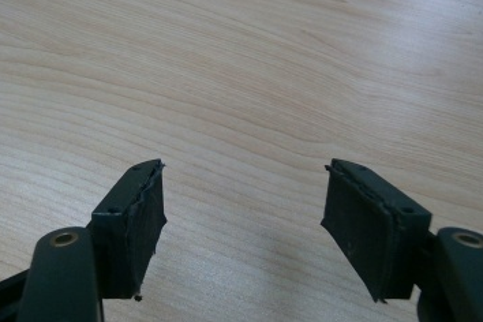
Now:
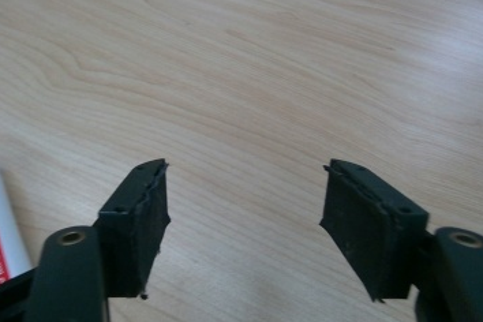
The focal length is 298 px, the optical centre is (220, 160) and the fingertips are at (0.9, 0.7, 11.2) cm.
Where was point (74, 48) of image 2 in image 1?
out of view
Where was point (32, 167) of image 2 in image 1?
out of view
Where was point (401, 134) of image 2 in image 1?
[356, 90]
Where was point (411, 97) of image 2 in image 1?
[366, 51]
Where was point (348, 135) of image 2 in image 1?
[297, 96]
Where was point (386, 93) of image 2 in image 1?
[340, 48]
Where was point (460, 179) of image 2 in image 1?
[422, 135]
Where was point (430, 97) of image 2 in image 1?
[386, 49]
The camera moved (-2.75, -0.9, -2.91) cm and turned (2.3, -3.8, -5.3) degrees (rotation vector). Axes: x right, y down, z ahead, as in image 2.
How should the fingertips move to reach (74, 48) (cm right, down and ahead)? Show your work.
Same point in image 1: out of view, so can't triangulate
Depth ≈ 23.8 cm
Right of the camera ≈ -11.8 cm
Down from the camera ≈ -9.1 cm
From the fingertips = (right, down, depth) − fingertips = (-11.8, -9.1, 23.8) − (0.9, 0.7, 11.2) = (-12.7, -9.8, 12.6) cm
Is that point where the fingertips would close? no
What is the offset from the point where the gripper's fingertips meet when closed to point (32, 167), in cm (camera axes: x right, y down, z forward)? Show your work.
Same point in image 1: out of view, so can't triangulate
Depth ≈ 17.4 cm
Right of the camera = (x − centre x) × depth ÷ focal length = (32 − 220) × 17.4 ÷ 298 = -11.0 cm
Down from the camera = (y − centre y) × depth ÷ focal length = (167 − 160) × 17.4 ÷ 298 = 0.4 cm
From the fingertips = (right, down, depth) − fingertips = (-11.0, 0.4, 17.4) − (0.9, 0.7, 11.2) = (-11.9, -0.3, 6.2) cm
Is that point where the fingertips would close? no
